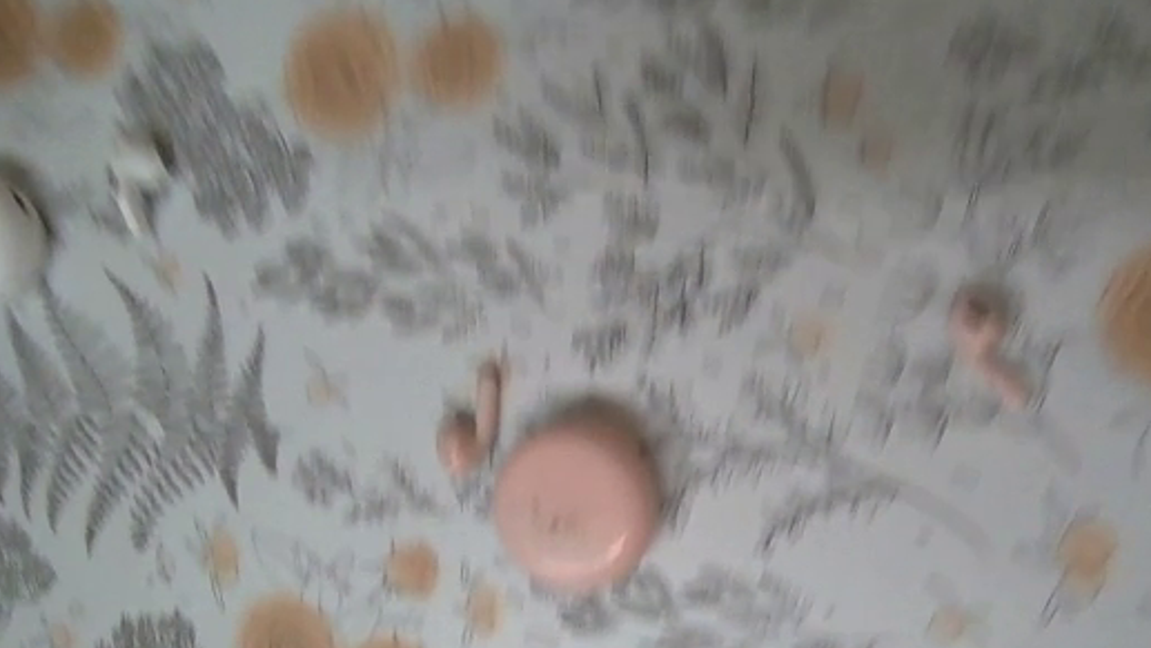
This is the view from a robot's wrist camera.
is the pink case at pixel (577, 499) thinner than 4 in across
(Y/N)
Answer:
Y
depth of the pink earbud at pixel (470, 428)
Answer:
27.3 cm
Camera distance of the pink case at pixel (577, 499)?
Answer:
24.9 cm
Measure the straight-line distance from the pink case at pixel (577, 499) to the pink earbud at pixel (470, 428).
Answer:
4.7 cm
